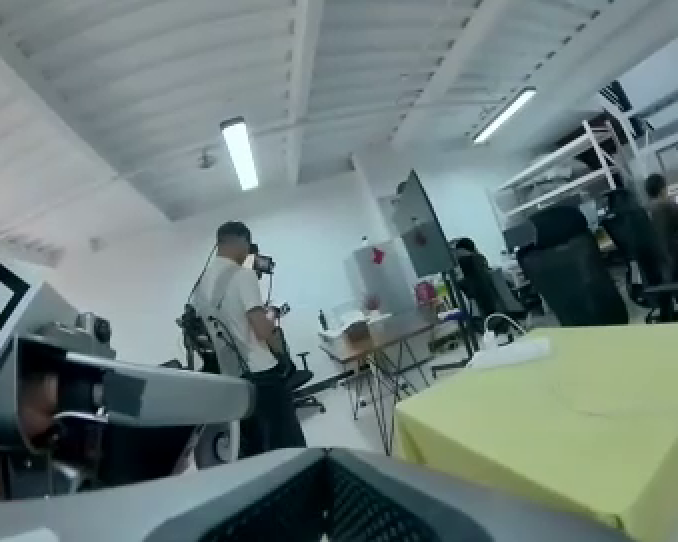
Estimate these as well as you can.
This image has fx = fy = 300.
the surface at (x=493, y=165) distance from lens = 178.0 inches.
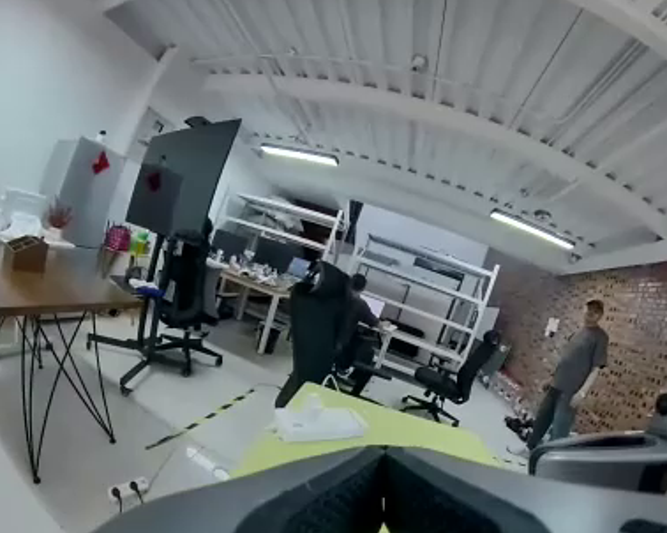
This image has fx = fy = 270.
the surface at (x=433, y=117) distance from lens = 86.7 inches.
